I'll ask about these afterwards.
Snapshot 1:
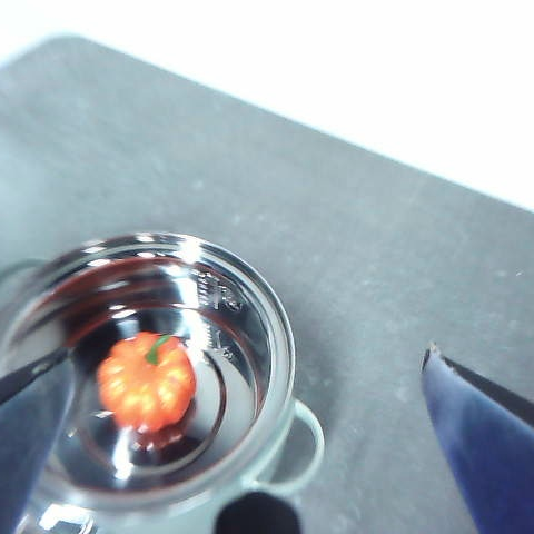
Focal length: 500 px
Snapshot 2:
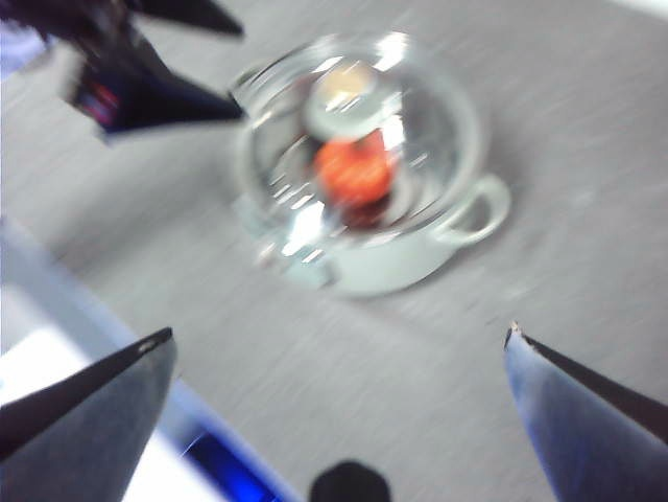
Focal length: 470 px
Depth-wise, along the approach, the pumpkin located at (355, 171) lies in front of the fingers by 34.2 cm.
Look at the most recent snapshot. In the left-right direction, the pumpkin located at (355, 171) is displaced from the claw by 1.4 cm to the right.
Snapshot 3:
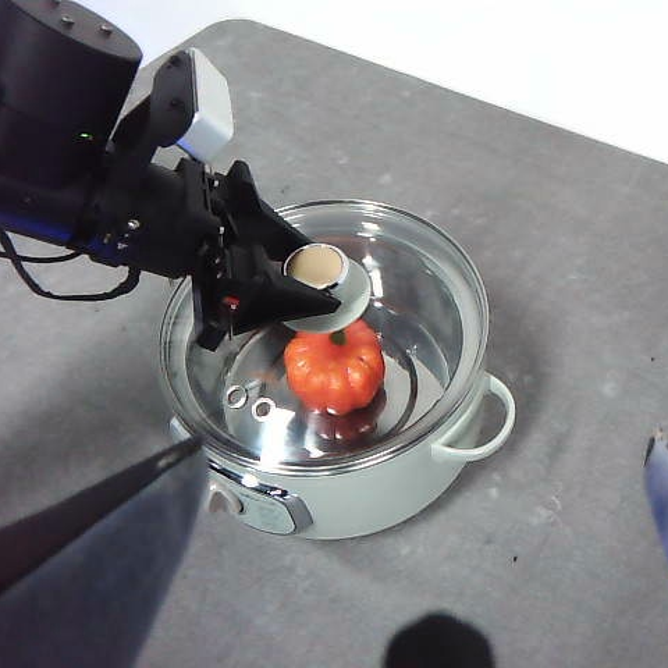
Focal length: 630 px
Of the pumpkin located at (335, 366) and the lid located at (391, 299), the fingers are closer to the pumpkin.
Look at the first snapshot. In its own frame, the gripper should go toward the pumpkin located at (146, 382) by 8.1 cm to the left and 15.9 cm down.
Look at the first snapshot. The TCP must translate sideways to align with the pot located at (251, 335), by 0.3 cm to the right.
